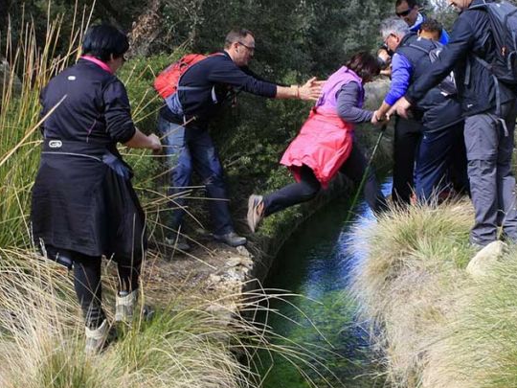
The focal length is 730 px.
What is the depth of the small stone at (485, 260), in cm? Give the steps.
Endpoints: (501, 241), (469, 274)
Actual span ≈ 28.3 cm
Span in the image = √((501 − 469)² + (274 − 241)²) = 46 px
Distance = focal length × actual span / span in the image = 730 × 28.3 / 46 = 449.1 cm
